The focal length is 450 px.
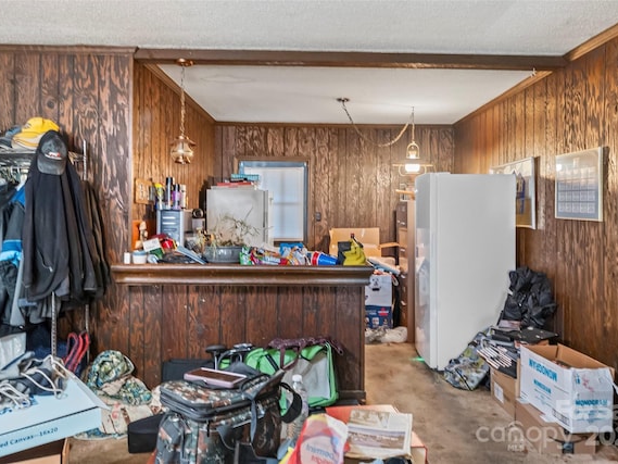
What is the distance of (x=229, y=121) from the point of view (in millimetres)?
5900

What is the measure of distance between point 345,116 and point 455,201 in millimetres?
2168

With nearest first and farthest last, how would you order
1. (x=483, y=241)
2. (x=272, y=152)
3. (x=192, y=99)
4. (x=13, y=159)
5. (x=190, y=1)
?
(x=190, y=1), (x=13, y=159), (x=483, y=241), (x=192, y=99), (x=272, y=152)

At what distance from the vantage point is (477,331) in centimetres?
384

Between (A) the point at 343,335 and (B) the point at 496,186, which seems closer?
(A) the point at 343,335

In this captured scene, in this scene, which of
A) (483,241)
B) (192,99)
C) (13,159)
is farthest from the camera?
(192,99)

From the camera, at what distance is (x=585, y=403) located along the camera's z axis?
2.55 m

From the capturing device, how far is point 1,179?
2.94 m

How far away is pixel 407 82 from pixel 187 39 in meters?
1.95

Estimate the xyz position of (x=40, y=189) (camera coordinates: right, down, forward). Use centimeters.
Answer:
(-158, -25, 269)

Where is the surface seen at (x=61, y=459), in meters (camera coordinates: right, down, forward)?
(-0.89, 0.82, 1.64)

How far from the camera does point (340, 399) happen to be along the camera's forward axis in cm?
310

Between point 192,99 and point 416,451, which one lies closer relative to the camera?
point 416,451

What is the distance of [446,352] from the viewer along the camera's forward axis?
3.84 metres

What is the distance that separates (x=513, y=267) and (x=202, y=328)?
267 centimetres

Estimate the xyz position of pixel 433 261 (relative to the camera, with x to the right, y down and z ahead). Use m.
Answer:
(1.08, 0.25, 3.84)

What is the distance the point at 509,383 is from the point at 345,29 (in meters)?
2.63

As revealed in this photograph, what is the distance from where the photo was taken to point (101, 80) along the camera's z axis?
3219mm

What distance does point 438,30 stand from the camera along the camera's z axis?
2804mm

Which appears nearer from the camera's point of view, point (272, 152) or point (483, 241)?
point (483, 241)

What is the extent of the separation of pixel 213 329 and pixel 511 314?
95.2 inches

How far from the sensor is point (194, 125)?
5.10 meters

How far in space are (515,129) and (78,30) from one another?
3.68 metres
